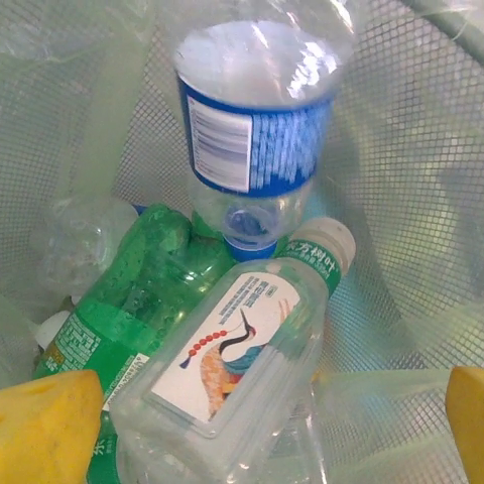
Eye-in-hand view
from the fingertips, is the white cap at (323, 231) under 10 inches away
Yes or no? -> Yes.
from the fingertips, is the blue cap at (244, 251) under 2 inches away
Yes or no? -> No.
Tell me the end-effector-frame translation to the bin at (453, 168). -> Right by 3.3 inches, up by 1.0 inches and forward by 4.3 inches.
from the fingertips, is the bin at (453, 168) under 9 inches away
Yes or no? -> Yes.
